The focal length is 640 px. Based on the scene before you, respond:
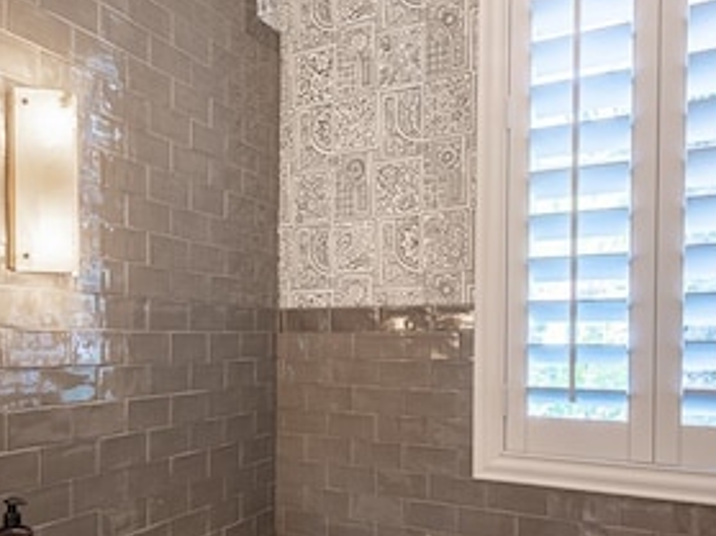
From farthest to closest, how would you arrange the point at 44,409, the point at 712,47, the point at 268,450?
the point at 268,450, the point at 712,47, the point at 44,409

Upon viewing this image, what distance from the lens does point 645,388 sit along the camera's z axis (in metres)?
1.63

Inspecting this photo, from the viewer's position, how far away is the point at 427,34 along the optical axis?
1998 mm

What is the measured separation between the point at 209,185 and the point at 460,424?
992 millimetres

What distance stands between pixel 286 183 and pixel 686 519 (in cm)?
149

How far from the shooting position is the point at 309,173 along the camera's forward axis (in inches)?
83.5

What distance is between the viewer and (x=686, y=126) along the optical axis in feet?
5.49

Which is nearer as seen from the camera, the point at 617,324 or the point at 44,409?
the point at 44,409

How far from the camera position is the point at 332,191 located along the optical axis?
2.08 metres

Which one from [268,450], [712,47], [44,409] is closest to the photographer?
[44,409]

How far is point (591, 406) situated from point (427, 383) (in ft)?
1.47

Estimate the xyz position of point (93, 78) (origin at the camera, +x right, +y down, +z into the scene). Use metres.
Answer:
(-0.61, -0.42, 1.48)

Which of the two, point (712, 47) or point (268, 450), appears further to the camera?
point (268, 450)

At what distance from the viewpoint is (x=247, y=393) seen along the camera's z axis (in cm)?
193

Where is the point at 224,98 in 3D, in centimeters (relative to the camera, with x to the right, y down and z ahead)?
(-40, -47, 192)

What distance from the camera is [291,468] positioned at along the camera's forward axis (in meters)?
2.02

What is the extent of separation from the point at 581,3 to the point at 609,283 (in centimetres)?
72

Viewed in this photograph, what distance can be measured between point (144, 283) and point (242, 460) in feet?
2.17

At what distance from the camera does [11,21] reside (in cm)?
130

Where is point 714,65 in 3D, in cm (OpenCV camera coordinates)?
(81, -45, 167)

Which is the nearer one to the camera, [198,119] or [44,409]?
[44,409]

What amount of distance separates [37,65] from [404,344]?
1.19 meters

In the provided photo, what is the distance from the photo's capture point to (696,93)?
1.68m
